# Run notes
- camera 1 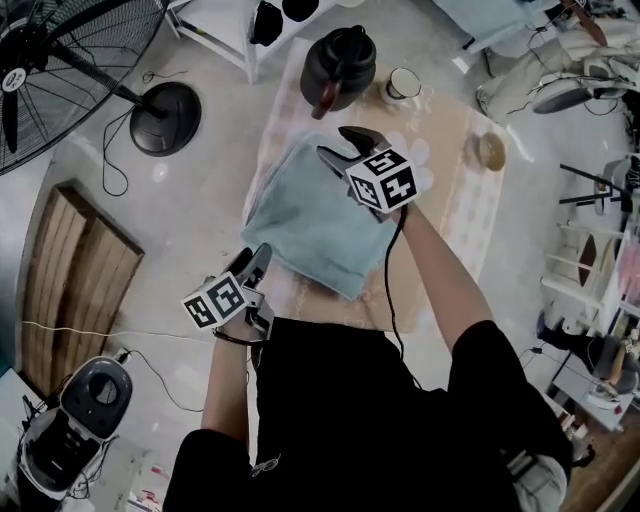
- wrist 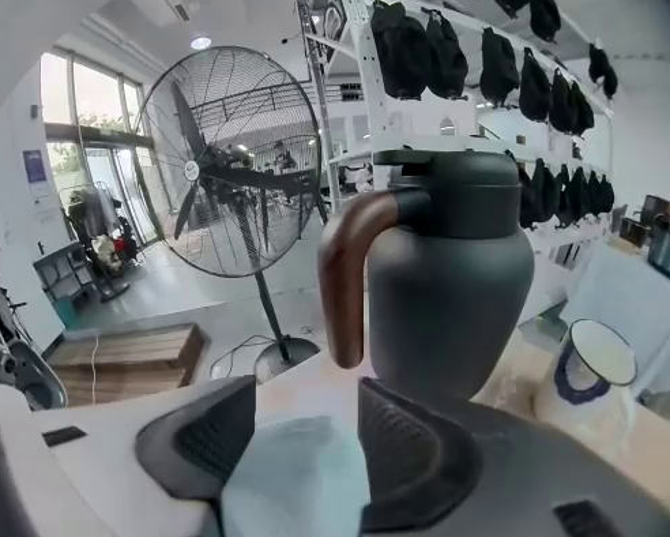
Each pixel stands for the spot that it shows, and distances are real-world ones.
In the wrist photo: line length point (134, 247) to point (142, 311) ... 2287 millimeters
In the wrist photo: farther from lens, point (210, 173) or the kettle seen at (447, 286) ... Point (210, 173)
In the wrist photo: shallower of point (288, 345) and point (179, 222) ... Point (179, 222)
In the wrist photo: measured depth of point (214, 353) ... 1155 millimeters
